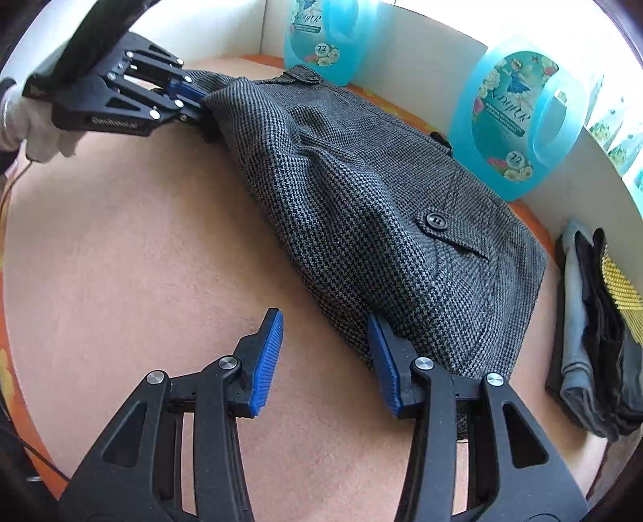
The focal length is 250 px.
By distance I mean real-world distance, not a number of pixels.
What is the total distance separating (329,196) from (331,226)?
0.016m

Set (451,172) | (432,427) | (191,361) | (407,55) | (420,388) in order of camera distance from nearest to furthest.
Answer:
(432,427), (420,388), (191,361), (451,172), (407,55)

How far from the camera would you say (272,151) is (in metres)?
0.134

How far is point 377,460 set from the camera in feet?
0.337

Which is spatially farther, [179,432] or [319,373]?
[319,373]

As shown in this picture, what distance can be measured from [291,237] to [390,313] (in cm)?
6.5

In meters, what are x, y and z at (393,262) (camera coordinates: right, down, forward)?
(0.033, 0.004, 0.113)

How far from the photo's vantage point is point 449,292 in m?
0.119

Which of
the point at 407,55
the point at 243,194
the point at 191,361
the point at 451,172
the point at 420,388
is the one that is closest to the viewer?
the point at 420,388

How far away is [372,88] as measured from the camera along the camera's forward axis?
0.381 meters

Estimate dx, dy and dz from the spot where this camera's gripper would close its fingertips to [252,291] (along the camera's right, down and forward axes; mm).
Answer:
(-42, -14, 14)

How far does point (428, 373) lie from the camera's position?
0.070m

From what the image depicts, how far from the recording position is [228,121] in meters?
0.150

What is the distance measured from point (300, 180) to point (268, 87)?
21.2cm

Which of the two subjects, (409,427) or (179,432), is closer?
(179,432)

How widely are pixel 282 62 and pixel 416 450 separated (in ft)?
1.982

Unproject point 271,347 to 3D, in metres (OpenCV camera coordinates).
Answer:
(-0.021, 0.038, 0.095)

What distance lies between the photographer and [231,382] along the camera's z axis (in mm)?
71

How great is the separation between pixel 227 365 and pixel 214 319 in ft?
0.204

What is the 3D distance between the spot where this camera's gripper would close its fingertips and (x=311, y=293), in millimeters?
18

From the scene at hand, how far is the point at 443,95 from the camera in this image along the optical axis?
30.5 cm

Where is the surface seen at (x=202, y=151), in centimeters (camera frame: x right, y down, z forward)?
(-11.1, -9.5, 19.7)

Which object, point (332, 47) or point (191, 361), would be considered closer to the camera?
point (191, 361)

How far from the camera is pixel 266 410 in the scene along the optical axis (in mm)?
109

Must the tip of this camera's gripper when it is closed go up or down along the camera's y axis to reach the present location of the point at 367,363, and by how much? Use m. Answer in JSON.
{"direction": "down", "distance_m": 0.026}

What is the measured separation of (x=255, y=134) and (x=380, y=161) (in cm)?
11.5

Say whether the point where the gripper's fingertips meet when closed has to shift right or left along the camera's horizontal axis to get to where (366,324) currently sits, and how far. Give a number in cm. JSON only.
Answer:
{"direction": "right", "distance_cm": 2.1}
